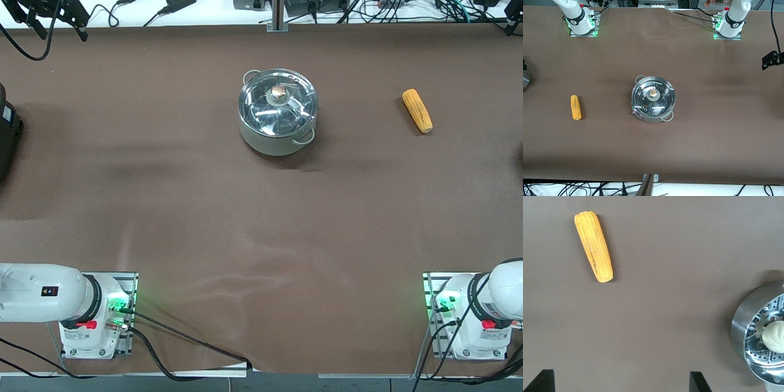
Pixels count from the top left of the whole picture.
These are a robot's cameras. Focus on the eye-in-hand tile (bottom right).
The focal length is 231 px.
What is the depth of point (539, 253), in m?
0.53
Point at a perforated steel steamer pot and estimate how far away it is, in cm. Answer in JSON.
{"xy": [742, 327], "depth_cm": 51.8}
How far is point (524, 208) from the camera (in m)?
0.50
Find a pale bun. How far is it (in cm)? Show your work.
Pixel: (779, 336)
Endpoints: (779, 320), (779, 352)
Size in pixels = 352 - 320 = 32 px
True size ~ 7.6 cm
Depth = focal length * true size / size in pixels = 231 * 7.6 / 32 = 54.9 cm
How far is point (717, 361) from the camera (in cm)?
60.8
